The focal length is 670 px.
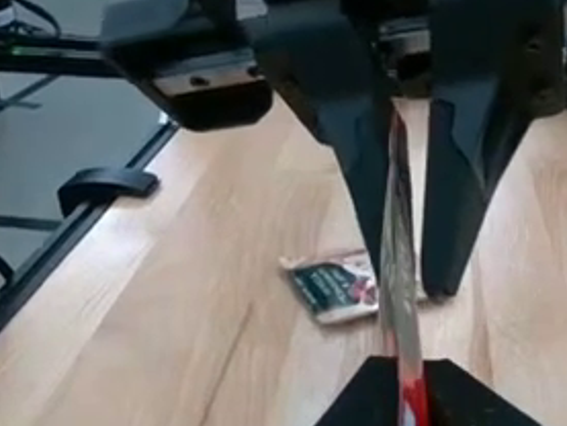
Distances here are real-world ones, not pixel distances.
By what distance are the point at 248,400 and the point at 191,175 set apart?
23.4cm

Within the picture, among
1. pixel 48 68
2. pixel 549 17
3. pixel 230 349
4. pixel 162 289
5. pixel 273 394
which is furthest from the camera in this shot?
pixel 48 68

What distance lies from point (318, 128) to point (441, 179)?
0.144 feet

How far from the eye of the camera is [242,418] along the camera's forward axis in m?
0.271

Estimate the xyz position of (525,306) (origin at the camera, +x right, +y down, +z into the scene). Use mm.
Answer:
(126, 49, 337)

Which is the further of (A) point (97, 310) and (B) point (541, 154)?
(B) point (541, 154)

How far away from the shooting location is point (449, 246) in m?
0.163

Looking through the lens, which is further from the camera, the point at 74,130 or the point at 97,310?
the point at 74,130

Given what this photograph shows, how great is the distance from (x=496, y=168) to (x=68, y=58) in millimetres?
583

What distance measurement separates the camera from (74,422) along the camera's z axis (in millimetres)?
272

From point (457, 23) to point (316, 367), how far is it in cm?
18.0

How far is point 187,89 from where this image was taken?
0.750ft

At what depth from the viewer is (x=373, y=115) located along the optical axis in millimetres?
177

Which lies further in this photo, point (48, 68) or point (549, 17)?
point (48, 68)

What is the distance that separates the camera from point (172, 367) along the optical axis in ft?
0.988

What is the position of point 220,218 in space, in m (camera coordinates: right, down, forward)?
(-0.039, 0.004, 0.426)

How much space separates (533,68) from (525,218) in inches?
10.53

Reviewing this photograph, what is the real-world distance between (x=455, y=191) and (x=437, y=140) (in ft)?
0.046

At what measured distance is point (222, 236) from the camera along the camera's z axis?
40.5 centimetres

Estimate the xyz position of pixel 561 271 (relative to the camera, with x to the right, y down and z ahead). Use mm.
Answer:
(157, 33, 364)

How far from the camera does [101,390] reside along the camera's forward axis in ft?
0.947

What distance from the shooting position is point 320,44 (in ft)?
0.582

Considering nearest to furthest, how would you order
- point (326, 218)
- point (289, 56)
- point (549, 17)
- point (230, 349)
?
point (549, 17), point (289, 56), point (230, 349), point (326, 218)
